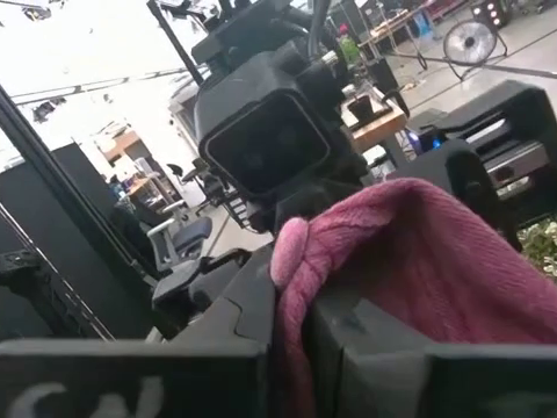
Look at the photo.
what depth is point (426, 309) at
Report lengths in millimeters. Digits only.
97

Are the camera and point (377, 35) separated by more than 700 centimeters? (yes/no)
no

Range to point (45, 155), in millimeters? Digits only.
578

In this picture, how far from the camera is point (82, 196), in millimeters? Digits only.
616

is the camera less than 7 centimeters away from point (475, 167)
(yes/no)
no

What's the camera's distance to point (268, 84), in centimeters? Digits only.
15.4

